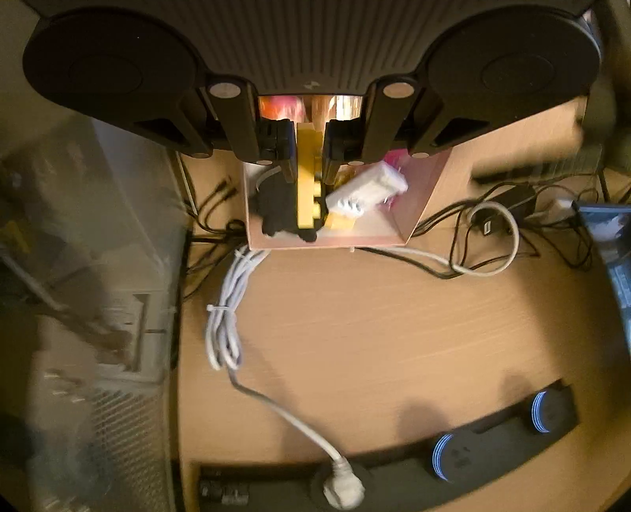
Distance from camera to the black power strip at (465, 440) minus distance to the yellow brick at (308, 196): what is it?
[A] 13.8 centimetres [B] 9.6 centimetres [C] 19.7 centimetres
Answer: B
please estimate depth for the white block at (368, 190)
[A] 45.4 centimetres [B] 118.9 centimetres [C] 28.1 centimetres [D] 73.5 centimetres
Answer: C
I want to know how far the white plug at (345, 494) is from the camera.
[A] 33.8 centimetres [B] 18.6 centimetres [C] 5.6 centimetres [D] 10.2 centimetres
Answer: B
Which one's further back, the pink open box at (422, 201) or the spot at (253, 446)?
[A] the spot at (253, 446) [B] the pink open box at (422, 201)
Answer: B
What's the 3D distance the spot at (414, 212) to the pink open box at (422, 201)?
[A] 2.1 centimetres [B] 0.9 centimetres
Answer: A
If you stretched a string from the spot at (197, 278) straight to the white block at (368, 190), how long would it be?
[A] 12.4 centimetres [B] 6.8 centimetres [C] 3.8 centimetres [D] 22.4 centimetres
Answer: D
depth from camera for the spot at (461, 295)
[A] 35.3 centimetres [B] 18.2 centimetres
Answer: A
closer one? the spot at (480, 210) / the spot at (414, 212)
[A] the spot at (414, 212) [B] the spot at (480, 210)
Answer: A
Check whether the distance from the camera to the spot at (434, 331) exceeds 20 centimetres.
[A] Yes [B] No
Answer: A
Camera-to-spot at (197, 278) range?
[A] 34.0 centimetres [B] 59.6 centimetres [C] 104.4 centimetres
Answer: A
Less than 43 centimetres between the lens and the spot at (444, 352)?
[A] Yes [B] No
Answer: A
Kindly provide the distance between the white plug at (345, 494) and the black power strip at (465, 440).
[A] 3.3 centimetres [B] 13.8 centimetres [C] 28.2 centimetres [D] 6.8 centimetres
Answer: B
